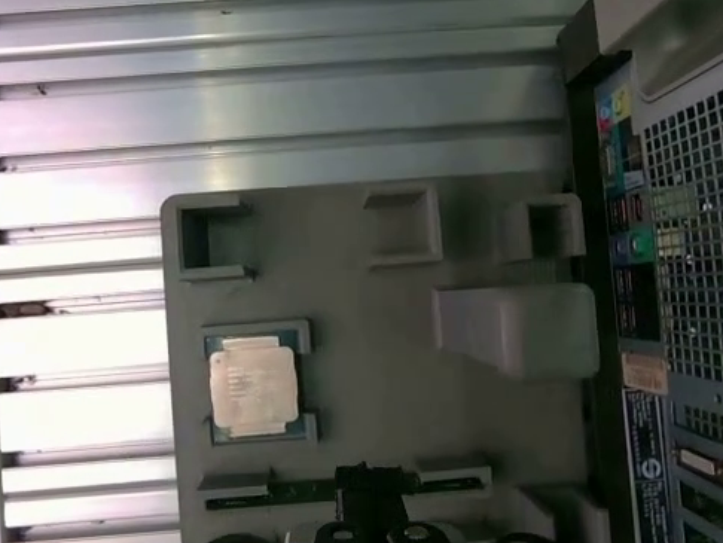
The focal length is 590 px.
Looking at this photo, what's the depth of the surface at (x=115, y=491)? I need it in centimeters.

30.9

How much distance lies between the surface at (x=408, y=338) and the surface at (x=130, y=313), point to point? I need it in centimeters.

15.0

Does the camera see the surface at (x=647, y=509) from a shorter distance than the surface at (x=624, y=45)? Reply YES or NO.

NO

